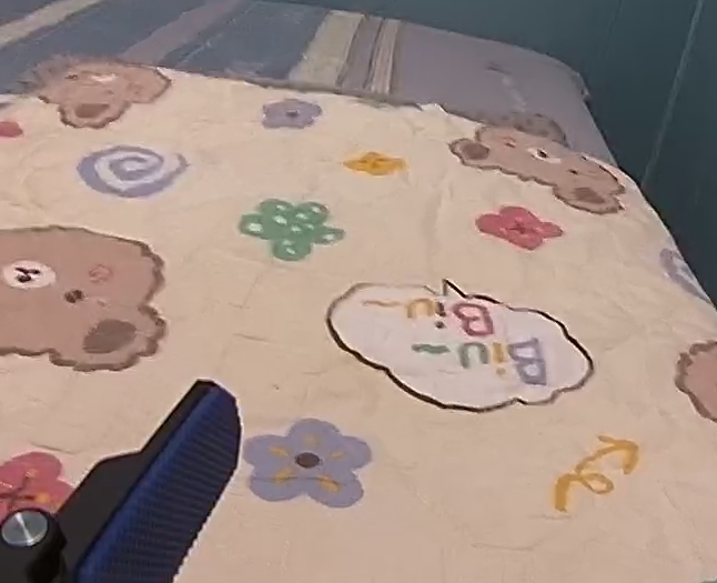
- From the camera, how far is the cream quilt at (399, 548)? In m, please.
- ~0.350 meters
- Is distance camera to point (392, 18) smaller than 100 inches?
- yep
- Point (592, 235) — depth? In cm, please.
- ~66.1 centimeters
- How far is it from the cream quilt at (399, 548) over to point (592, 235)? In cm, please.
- ~42.7 centimeters
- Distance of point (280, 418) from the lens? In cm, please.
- ~43.3 centimeters
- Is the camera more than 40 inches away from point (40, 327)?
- nope
